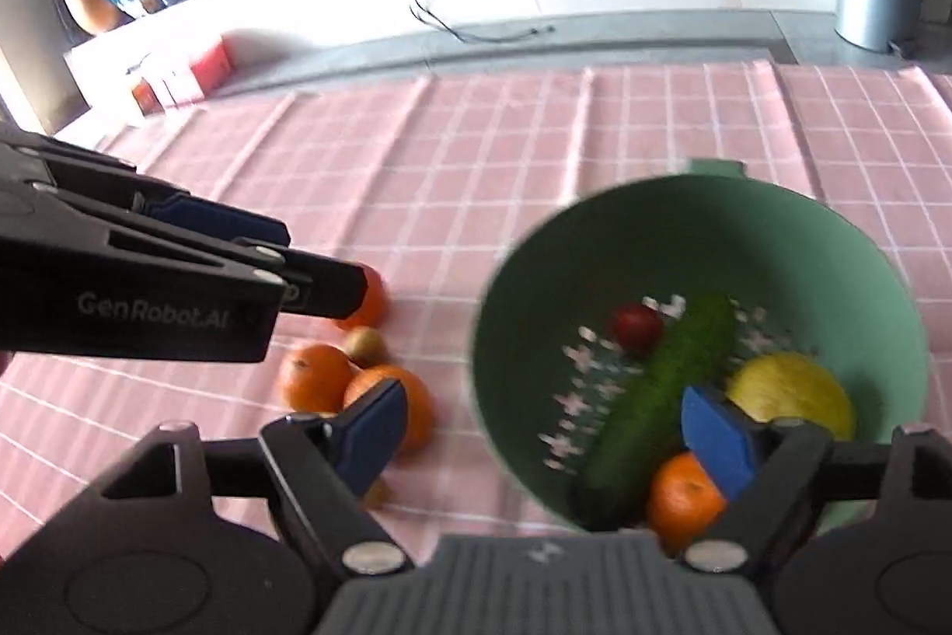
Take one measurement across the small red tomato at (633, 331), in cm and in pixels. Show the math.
Physical size ≈ 2.5 cm
Opposite edges: (623, 348), (648, 307)
Size in pixels = sqrt((648 - 623)^2 + (348 - 307)^2) = 48 px
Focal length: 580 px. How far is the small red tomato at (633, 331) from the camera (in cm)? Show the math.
Distance = focal length * physical size / size in pixels = 580 * 2.5 / 48 = 30.2 cm
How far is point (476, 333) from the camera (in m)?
0.241
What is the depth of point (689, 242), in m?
0.309
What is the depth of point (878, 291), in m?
0.237
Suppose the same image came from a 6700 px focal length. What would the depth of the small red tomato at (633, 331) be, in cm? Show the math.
Distance = focal length * physical size / size in pixels = 6700 * 2.5 / 48 = 349.0 cm
